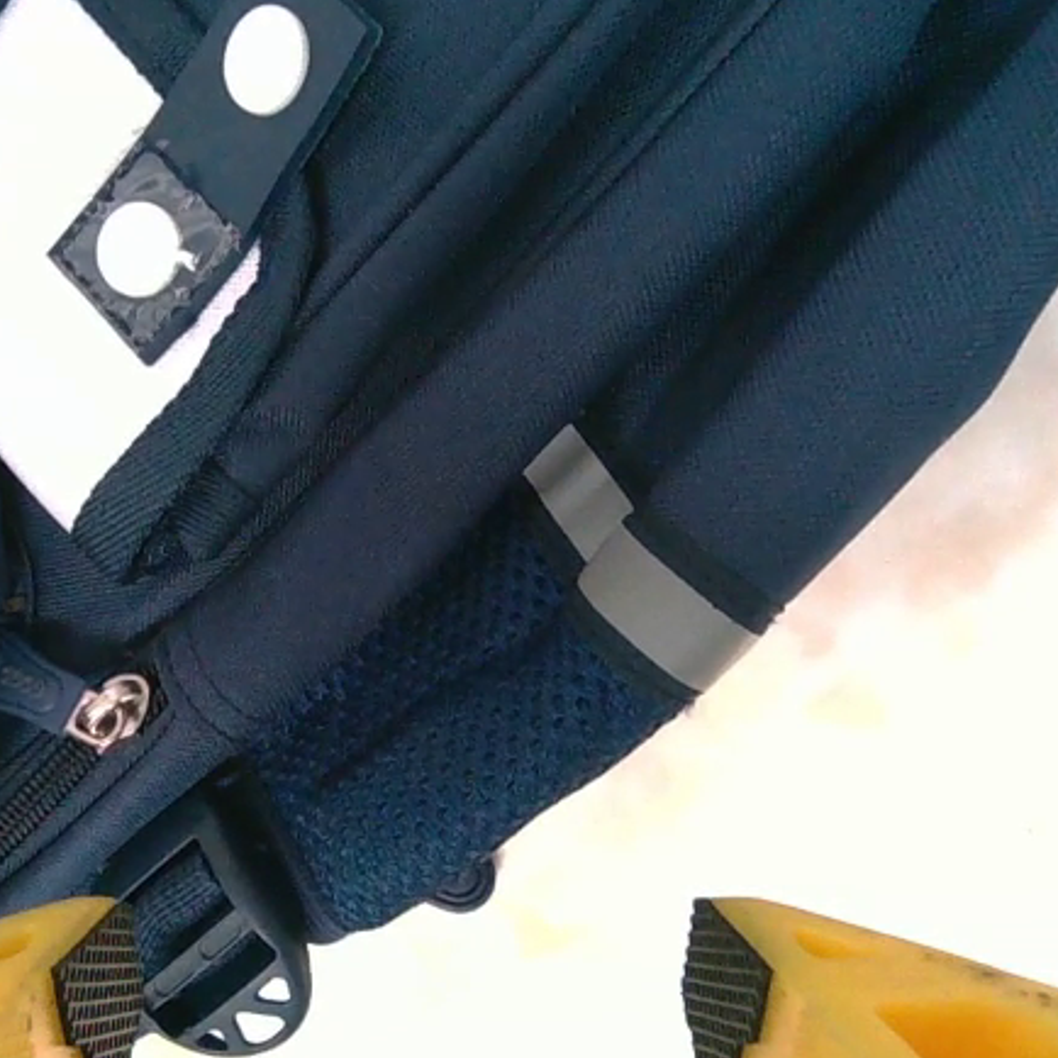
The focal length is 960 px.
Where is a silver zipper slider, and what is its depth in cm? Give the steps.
Location: (110, 713)
Edges: (91, 748), (131, 675)
Apparent size = √((131 − 91)² + (748 − 675)²) = 83 px
Actual size ≈ 1.3 cm
Distance from the camera = focal length × actual size / apparent size = 960 × 1.3 / 83 = 15.0 cm
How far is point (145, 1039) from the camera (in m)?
0.206
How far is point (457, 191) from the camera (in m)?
0.129
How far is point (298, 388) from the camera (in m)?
0.140
